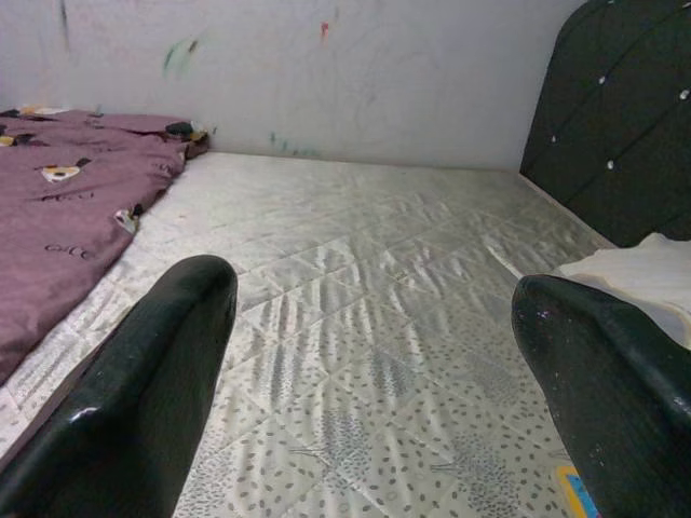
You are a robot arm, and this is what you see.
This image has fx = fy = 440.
[INFO] point (425,285) compared to point (312,419), nearer: point (312,419)
[INFO] distant one of point (208,290), point (65,19): point (65,19)
[INFO] depth reading for point (632,259): 721 mm
[INFO] point (146,368) depth value: 63 mm
[INFO] depth of point (667,208): 917 mm
[INFO] 3D distance between point (667,208) and point (312,419): 863 mm
